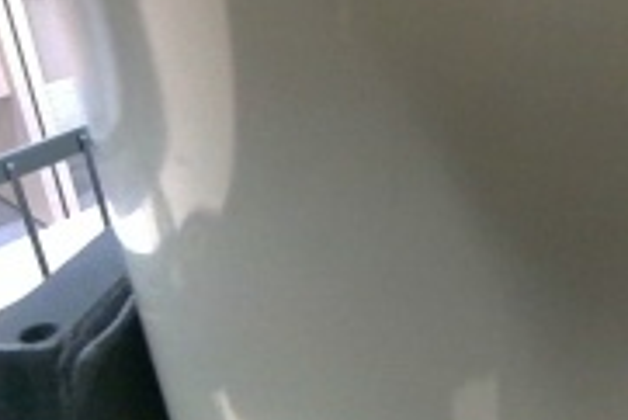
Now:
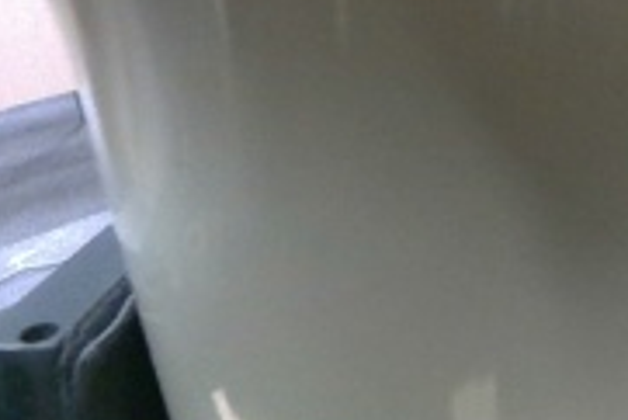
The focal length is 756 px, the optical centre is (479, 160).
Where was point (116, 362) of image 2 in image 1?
on the gripper
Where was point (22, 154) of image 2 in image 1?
out of view
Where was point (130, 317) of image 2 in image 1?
on the gripper
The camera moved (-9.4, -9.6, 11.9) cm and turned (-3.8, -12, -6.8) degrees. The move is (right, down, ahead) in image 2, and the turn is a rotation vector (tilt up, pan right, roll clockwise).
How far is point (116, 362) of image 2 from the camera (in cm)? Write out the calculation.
Match in image 1: it moves with the camera, so can't triangulate
Depth: about 7.0 cm
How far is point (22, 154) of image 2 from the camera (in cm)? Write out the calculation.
Match in image 1: out of view, so can't triangulate
Depth: about 182.0 cm
